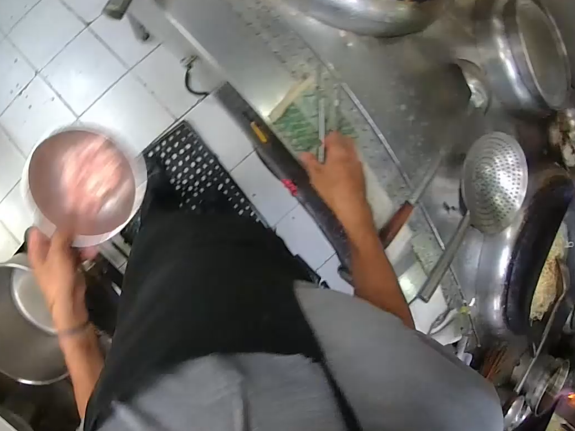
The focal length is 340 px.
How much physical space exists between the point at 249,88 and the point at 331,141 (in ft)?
0.591

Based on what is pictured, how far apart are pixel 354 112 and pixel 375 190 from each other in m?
0.169

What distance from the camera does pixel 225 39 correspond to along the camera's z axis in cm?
56.6

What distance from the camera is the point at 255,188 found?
142.8 cm

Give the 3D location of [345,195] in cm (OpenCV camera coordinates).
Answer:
(8.3, -2.7, 47.7)

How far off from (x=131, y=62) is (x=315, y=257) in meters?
1.136

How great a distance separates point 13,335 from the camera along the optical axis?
794mm

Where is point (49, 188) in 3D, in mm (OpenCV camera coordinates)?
(-349, -42, 419)

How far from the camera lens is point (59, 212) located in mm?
435

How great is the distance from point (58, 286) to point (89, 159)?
0.609 ft

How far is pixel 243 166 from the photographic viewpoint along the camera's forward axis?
1.393m

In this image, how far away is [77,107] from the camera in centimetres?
114.4

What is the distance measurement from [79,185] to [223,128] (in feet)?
3.141

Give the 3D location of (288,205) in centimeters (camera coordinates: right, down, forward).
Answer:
(0.3, -4.3, 148.1)

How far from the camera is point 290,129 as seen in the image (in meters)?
0.582

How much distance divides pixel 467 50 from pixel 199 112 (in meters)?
1.012

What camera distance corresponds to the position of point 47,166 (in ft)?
1.333

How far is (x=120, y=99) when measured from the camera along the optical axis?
3.916 feet
